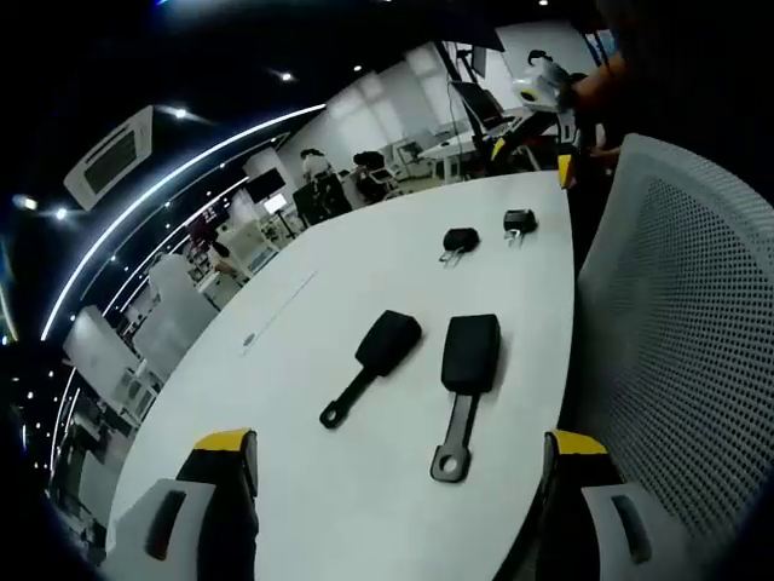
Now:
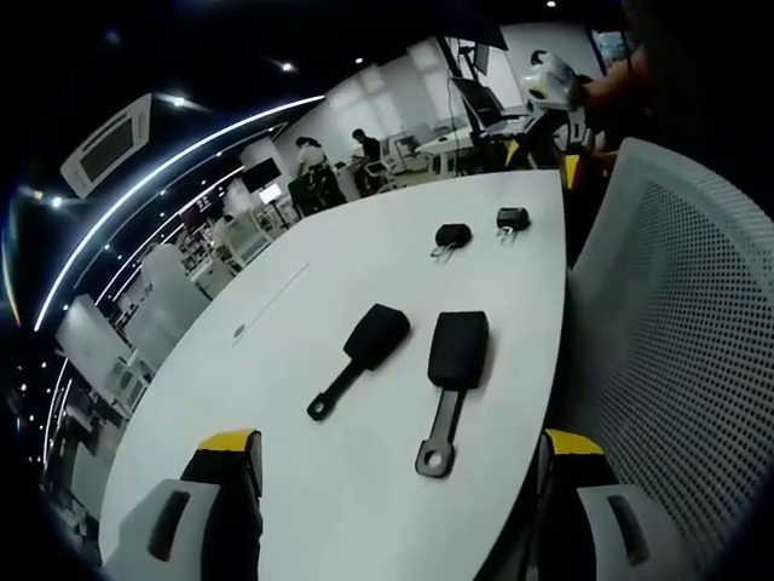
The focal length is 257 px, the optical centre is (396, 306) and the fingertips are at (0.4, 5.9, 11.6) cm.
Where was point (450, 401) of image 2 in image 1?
[464, 405]
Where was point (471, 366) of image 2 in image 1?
[484, 370]
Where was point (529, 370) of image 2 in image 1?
[541, 372]
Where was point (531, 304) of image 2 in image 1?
[541, 305]
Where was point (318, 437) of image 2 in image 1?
[330, 444]
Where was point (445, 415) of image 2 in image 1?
[459, 420]
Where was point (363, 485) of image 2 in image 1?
[377, 493]
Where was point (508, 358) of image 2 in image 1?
[520, 361]
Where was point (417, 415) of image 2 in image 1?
[431, 421]
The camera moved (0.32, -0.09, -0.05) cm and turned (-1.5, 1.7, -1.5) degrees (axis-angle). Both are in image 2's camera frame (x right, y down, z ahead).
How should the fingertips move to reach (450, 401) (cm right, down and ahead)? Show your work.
Match in image 1: (464, 405)
Lens distortion: small
With the camera's turn undone = (464, 405) rotated by (1.5, -1.7, 1.5) degrees = (453, 398)
Disparity in x = 453 - 450 = 3 px, too small to triangulate
Depth ~ 21.5 cm
Right of the camera ~ 4.9 cm
Down from the camera ~ 8.4 cm
Offset = (right, down, depth) - fingertips = (4.9, 8.4, 21.5) - (0.4, 5.9, 11.6) = (4.5, 2.5, 9.9) cm
Between the fingers? no
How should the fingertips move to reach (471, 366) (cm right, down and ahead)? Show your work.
Match in image 1: (484, 370)
Lens distortion: small
With the camera's turn undone = (484, 370) rotated by (1.5, -1.7, 1.5) degrees = (473, 364)
Disparity in x = 473 - 471 = 2 px, too small to triangulate
Depth ~ 21.5 cm
Right of the camera ~ 6.6 cm
Down from the camera ~ 5.3 cm
Offset = (right, down, depth) - fingertips = (6.6, 5.3, 21.5) - (0.4, 5.9, 11.6) = (6.2, -0.6, 9.9) cm
Between the fingers? no
